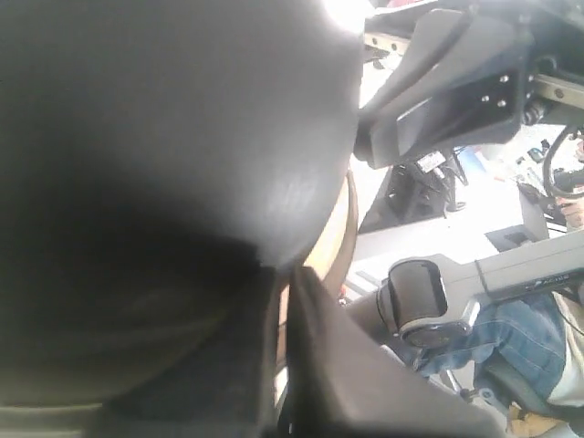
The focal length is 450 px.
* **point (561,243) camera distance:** 0.419 meters
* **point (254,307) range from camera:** 0.092 meters
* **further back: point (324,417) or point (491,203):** point (491,203)
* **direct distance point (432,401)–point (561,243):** 0.429 meters
